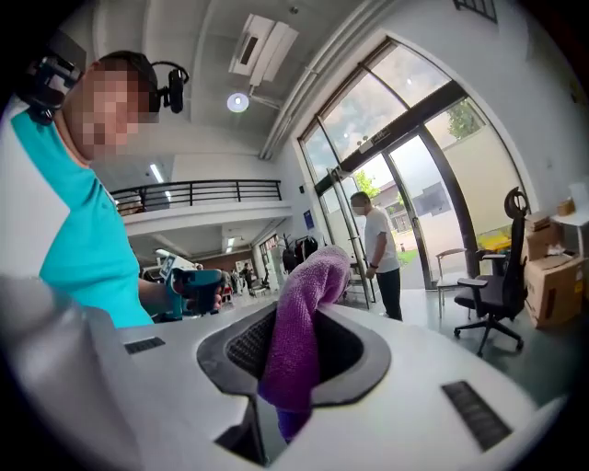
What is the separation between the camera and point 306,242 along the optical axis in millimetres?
3474

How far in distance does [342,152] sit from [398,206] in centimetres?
172.2

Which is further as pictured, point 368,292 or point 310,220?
point 310,220

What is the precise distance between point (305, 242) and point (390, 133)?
114.47 inches

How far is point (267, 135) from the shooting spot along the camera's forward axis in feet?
15.748

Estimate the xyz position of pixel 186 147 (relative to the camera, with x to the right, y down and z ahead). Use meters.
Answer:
(-3.478, -2.753, 3.318)

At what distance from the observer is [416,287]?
190.9 centimetres

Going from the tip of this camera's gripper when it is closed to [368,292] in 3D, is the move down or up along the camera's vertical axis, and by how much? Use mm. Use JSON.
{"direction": "down", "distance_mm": 900}

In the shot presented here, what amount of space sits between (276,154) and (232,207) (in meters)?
2.667

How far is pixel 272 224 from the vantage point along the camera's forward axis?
5348 millimetres

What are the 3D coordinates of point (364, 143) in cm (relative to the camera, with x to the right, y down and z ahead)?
(130.9, -170.1, 219.4)

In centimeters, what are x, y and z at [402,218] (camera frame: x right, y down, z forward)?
(185.0, -26.7, 204.7)

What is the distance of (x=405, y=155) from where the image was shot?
174.7cm

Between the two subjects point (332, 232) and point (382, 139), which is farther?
point (332, 232)

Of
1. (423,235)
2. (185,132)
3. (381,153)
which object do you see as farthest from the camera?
(185,132)

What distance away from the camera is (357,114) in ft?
7.505

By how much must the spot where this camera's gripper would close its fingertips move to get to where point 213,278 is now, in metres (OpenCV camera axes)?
(-0.170, 0.043, 0.159)

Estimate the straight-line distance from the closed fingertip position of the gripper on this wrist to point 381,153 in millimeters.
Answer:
2951

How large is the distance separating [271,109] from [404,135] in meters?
4.170

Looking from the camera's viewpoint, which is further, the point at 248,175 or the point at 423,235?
the point at 248,175

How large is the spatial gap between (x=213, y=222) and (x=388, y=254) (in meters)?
3.512

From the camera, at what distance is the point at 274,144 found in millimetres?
4138

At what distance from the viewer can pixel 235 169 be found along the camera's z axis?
4.005 metres

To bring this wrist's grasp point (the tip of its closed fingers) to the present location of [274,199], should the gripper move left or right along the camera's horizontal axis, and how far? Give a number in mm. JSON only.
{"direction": "left", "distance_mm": 680}

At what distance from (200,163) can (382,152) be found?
15.690 ft

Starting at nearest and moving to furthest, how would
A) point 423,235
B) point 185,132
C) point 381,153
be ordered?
point 423,235 < point 381,153 < point 185,132

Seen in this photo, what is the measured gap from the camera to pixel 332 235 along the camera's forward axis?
3.374m
